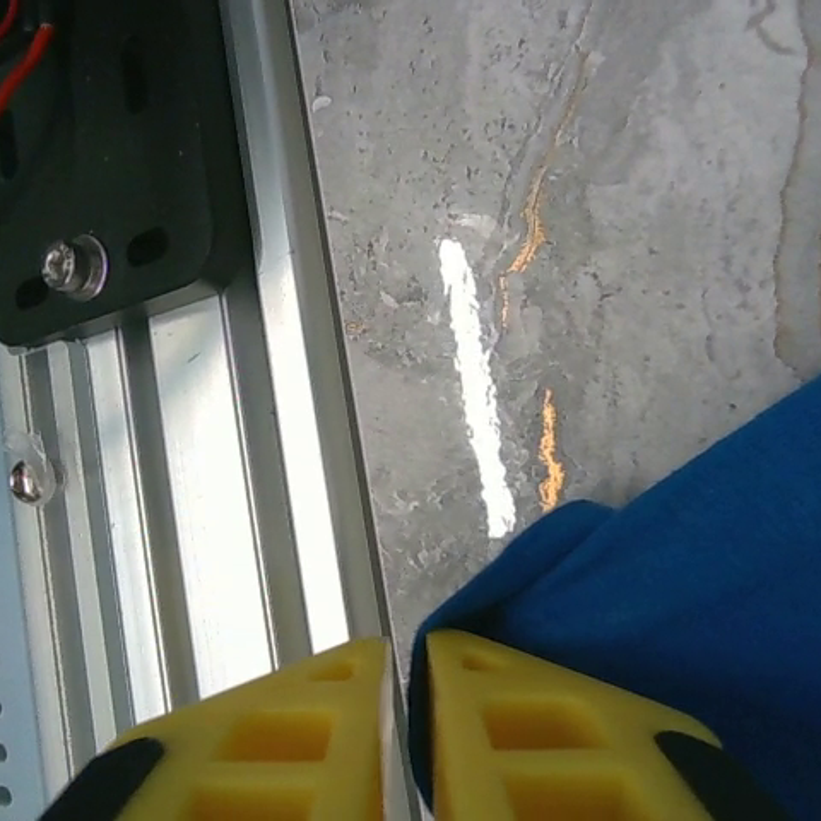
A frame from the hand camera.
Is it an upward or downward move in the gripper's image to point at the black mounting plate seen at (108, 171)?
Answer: up
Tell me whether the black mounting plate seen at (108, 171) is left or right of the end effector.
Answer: left
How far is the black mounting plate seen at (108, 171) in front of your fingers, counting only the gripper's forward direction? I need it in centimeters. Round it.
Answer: 7 cm
